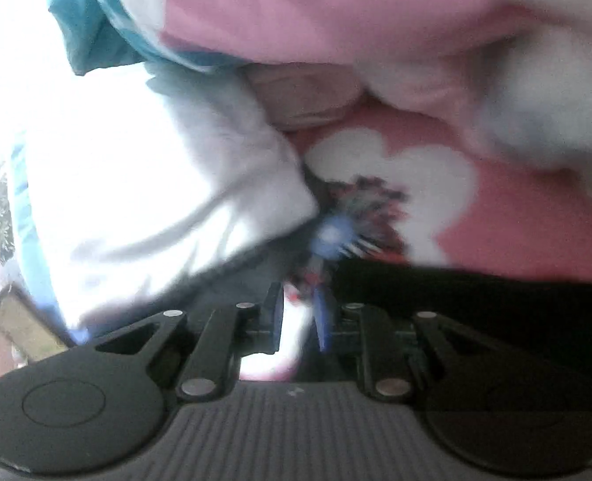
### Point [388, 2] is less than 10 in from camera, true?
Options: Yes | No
Yes

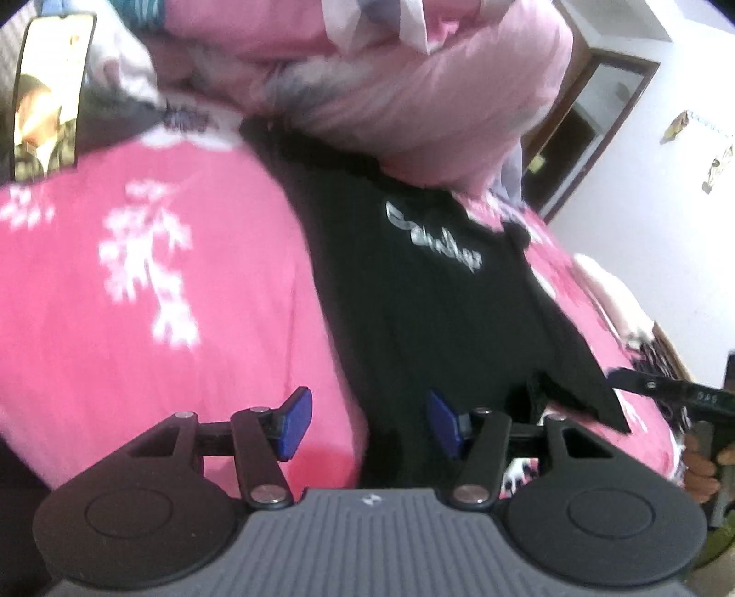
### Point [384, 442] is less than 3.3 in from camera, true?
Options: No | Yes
No

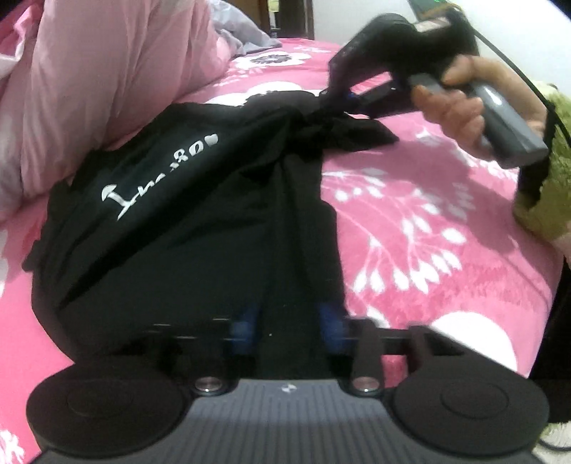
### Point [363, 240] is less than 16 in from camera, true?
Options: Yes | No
Yes

